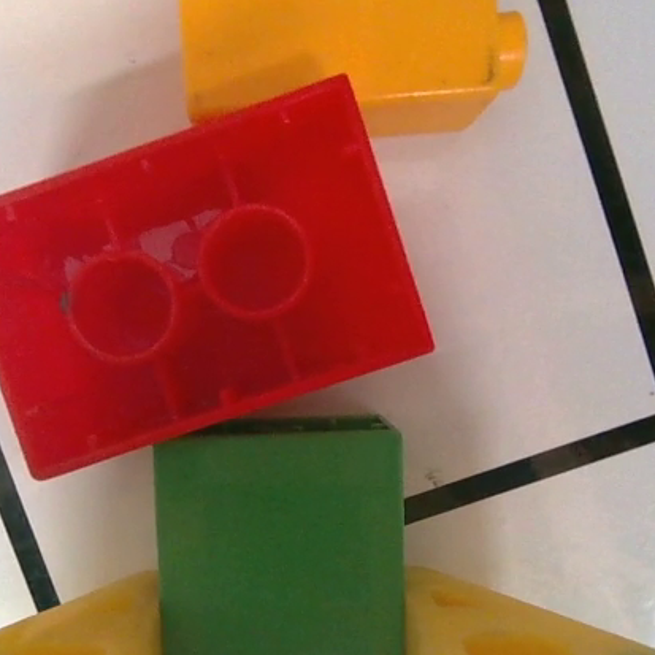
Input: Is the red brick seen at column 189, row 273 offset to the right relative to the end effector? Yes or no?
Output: No.
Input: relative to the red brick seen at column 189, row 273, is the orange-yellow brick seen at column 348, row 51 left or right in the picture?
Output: right
